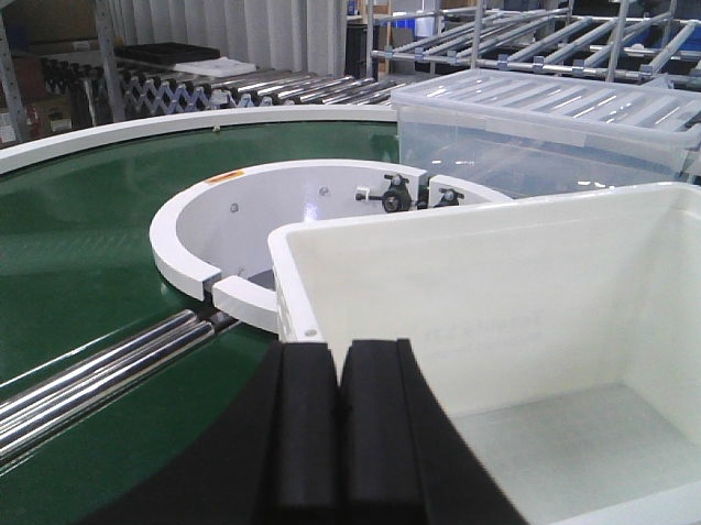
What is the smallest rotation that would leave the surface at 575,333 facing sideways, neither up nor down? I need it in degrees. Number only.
1
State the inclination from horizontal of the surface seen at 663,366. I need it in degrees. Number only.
88
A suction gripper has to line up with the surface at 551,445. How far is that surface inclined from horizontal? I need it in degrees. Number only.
2
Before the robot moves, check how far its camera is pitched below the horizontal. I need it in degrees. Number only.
28
